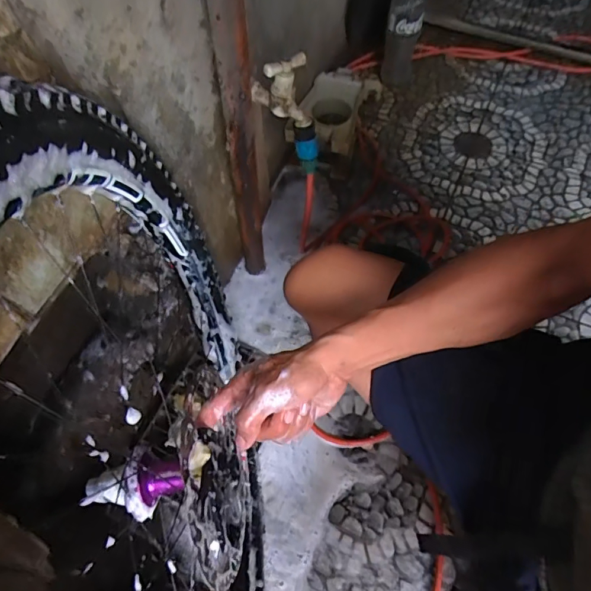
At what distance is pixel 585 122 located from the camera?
1.129 metres

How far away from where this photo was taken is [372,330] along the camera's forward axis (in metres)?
0.410

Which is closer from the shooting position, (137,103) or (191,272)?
(137,103)

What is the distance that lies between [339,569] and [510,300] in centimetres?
52.5

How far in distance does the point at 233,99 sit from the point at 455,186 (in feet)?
2.180

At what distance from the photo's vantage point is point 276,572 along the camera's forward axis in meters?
0.672

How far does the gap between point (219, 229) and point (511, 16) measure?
1.268 meters

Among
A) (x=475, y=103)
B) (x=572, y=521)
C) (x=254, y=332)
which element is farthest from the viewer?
(x=475, y=103)

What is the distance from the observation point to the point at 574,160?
3.497ft

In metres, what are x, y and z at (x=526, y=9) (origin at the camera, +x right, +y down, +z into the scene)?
(0.747, -0.925, 1.400)

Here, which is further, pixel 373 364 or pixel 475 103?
pixel 475 103

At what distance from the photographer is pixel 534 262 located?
14.23 inches

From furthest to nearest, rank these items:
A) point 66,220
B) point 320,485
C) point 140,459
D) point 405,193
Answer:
point 405,193, point 320,485, point 66,220, point 140,459

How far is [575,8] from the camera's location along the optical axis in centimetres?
136.9

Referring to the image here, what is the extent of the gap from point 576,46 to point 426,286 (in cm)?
135.0

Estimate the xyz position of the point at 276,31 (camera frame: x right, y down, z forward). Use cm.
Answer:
(-3.5, -49.4, 81.1)

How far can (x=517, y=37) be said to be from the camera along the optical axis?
51.79 inches

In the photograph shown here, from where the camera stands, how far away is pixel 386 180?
1054 mm

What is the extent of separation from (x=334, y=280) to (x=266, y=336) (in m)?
0.398

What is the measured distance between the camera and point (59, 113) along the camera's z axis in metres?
0.303

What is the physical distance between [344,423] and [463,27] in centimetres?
125.0

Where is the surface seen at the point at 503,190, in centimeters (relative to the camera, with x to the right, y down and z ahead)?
(49.3, -24.9, 102.8)
